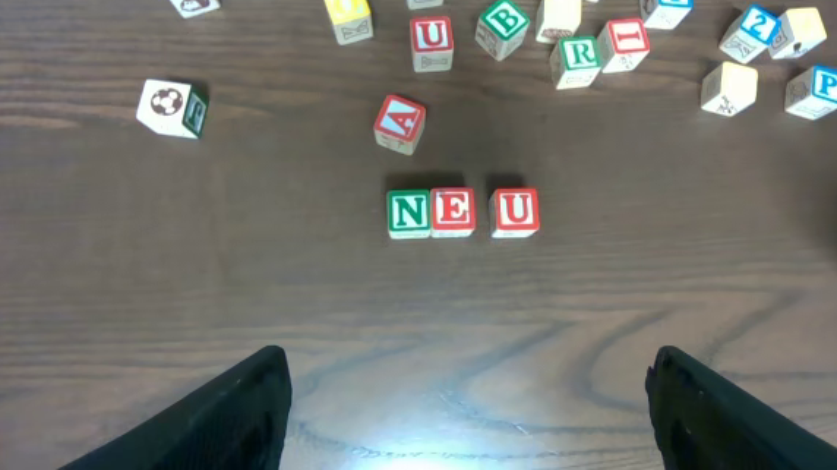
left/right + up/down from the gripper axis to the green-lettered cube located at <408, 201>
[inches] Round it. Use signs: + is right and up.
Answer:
(-2, -3)
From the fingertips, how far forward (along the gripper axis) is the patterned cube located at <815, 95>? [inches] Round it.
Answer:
12
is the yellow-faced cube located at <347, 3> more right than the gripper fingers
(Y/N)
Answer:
N
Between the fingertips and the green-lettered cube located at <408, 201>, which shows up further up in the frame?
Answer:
the green-lettered cube located at <408, 201>
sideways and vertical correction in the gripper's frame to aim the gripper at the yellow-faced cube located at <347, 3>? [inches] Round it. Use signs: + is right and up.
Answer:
(-4, 2)
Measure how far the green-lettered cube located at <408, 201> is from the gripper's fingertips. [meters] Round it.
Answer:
0.24
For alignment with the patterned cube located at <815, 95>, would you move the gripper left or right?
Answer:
right
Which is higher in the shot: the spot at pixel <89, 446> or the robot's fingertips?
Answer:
the robot's fingertips
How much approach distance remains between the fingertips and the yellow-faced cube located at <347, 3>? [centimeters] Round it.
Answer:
32
